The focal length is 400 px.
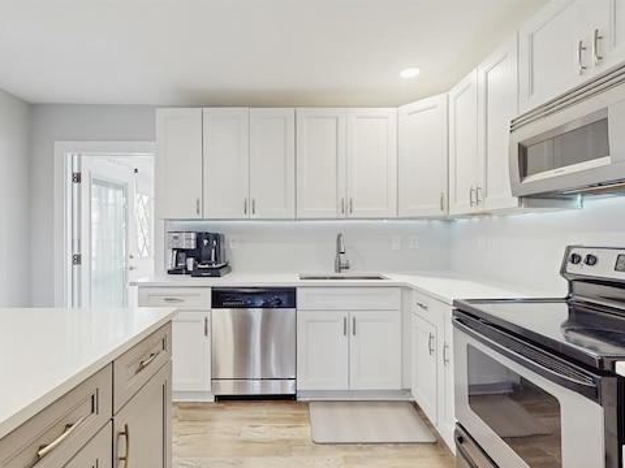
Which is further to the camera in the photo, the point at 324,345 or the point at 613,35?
the point at 324,345

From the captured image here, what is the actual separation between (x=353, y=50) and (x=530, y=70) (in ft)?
3.45

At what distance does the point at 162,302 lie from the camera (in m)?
2.80

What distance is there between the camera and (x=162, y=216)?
3.07m

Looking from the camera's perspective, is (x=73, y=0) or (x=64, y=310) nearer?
(x=64, y=310)

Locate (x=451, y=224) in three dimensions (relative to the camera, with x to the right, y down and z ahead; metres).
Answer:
(1.19, -0.08, 3.51)

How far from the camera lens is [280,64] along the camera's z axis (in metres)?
2.67

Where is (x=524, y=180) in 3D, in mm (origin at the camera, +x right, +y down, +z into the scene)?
(930, -238, 1808)

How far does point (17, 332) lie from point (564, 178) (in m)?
1.98

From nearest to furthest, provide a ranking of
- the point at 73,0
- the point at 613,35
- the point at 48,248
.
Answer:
1. the point at 613,35
2. the point at 73,0
3. the point at 48,248

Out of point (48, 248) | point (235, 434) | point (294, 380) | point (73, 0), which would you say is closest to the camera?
point (73, 0)

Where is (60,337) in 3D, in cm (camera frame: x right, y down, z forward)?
(-77, 32, 119)

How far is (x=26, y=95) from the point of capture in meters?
3.18

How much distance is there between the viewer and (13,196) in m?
3.20

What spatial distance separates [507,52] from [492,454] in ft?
5.99

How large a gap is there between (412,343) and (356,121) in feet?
5.64

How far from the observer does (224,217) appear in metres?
3.11

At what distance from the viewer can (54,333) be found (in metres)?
1.23

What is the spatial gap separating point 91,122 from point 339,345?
2829 millimetres

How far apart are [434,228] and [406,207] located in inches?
20.7

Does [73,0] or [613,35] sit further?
[73,0]

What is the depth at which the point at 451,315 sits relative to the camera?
207cm

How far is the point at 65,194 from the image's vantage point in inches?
134
